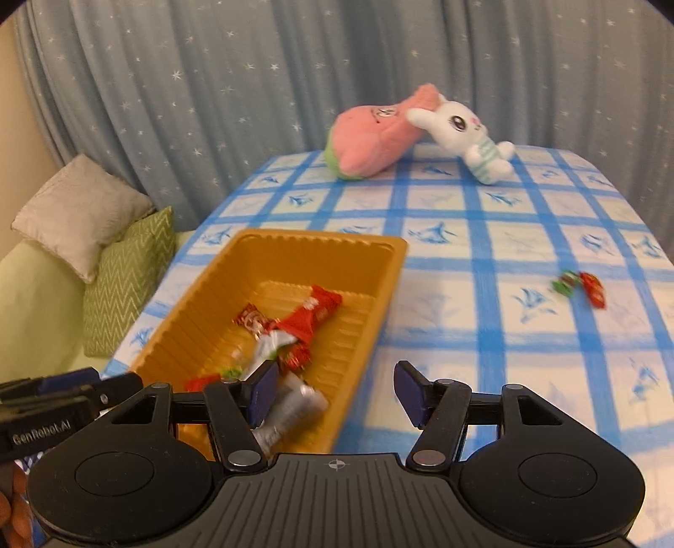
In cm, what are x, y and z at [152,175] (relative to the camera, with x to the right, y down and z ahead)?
(-67.3, -42.5, 95.6)

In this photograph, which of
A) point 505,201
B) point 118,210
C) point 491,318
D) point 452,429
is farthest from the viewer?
point 118,210

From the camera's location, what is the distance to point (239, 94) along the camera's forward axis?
2.308 ft

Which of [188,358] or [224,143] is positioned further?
[224,143]

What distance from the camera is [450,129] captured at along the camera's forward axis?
1.376ft

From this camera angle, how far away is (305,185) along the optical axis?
59.4cm

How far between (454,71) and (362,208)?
42.5 centimetres

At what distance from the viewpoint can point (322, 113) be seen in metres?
0.72

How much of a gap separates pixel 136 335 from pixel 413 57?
73.0 cm

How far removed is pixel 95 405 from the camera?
134mm

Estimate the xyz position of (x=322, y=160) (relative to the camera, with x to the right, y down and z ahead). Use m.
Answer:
(-0.031, -0.305, 0.688)

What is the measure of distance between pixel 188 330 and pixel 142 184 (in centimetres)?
98.7

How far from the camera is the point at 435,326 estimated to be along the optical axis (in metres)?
0.30

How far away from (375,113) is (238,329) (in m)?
0.43

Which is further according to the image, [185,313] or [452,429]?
[185,313]

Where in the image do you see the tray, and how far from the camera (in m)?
[379,302], 0.256 m

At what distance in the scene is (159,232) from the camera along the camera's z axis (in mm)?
856

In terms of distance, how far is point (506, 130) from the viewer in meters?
0.60
